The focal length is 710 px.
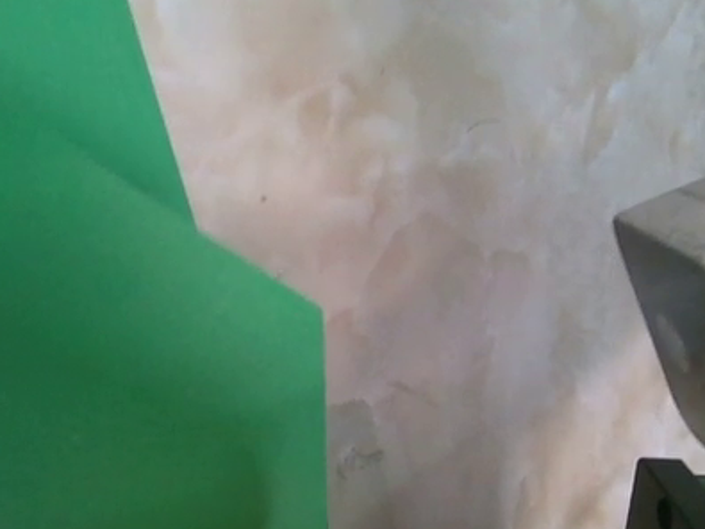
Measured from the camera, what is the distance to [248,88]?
118 millimetres

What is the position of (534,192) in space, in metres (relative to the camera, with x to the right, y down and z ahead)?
(0.047, -0.018, 0.191)

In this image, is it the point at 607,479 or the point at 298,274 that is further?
the point at 607,479

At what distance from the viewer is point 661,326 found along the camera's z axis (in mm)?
112

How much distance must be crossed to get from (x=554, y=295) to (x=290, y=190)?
0.104m

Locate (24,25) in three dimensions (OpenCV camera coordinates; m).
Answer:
(-0.042, -0.030, 0.088)

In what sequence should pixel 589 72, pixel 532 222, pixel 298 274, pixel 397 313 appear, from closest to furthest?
1. pixel 298 274
2. pixel 397 313
3. pixel 532 222
4. pixel 589 72

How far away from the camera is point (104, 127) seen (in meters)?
0.097

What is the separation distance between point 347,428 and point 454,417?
0.038 m

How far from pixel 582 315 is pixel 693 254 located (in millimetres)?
131

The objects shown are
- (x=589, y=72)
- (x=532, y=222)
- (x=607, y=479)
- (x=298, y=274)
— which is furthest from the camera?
(x=607, y=479)

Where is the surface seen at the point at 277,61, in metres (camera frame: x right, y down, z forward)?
(-0.013, -0.034, 0.122)

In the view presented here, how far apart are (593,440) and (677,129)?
0.119 m

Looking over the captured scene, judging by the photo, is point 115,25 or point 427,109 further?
point 427,109

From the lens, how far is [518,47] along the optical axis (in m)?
0.182

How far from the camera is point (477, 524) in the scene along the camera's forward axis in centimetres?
17.4

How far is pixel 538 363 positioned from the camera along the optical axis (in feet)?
0.640

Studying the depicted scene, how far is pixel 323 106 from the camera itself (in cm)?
13.1

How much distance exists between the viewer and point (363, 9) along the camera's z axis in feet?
0.455

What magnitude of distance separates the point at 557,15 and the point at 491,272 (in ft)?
0.241

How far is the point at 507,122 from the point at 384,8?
51mm

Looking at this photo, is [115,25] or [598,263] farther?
[598,263]

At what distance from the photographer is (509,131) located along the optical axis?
0.181 m
